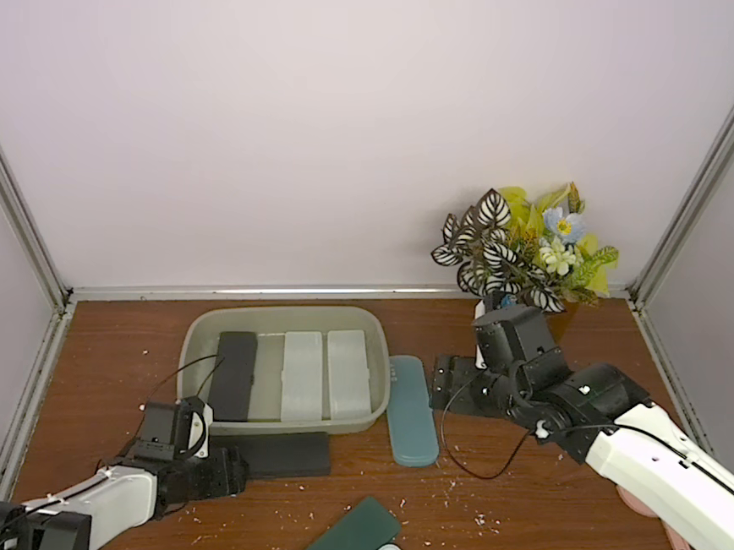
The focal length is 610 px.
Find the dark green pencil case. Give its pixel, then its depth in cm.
(355, 540), 89.8 cm
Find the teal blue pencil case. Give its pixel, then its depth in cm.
(412, 412), 104.0 cm
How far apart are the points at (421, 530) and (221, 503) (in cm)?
30.9
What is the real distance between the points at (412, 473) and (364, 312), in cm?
30.8
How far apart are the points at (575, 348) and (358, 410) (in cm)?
44.6
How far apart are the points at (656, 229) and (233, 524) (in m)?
0.920
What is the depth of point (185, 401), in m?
0.889
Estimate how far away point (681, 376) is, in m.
1.162
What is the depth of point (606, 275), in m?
0.965
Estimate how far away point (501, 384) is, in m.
0.638
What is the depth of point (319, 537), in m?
0.898
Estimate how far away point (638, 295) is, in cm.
124.2
